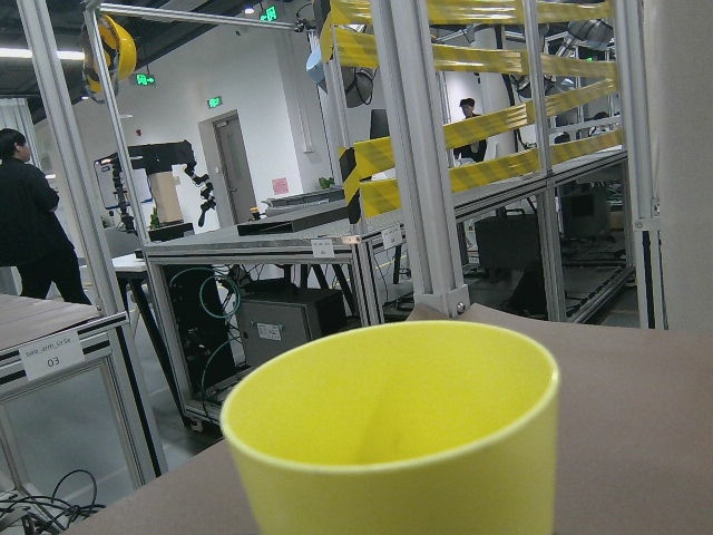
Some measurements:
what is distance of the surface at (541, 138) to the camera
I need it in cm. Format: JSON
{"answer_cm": 208.2}
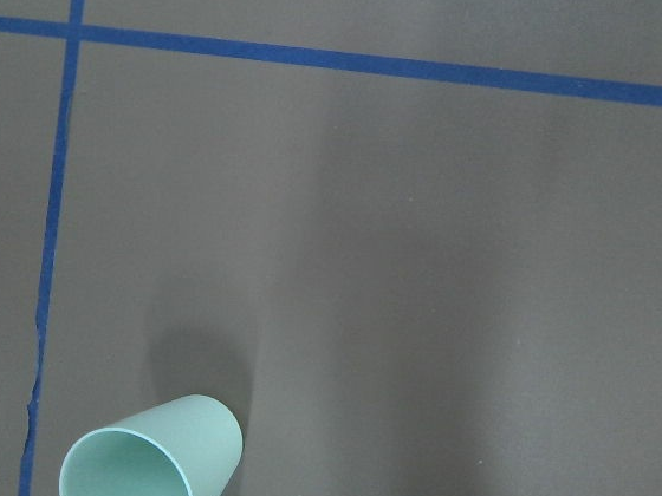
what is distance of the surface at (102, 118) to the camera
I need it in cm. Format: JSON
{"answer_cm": 35.5}
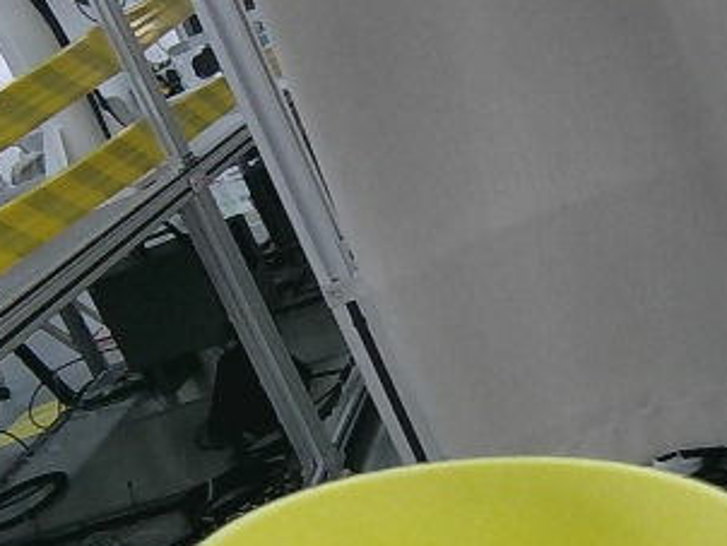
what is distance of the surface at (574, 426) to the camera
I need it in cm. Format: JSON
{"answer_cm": 93.7}
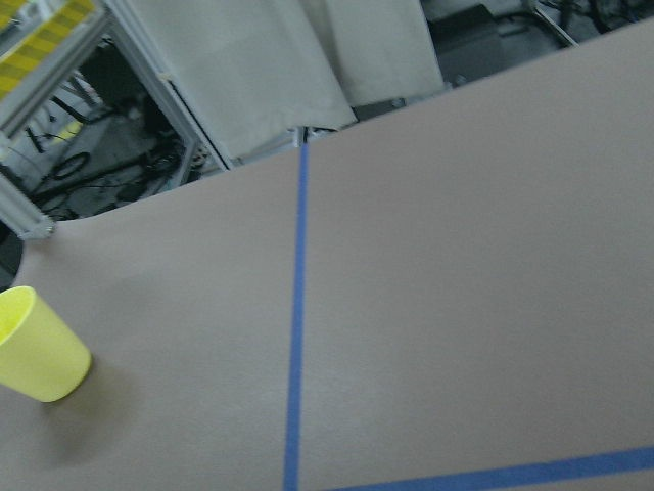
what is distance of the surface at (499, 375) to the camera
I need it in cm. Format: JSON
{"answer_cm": 27.9}
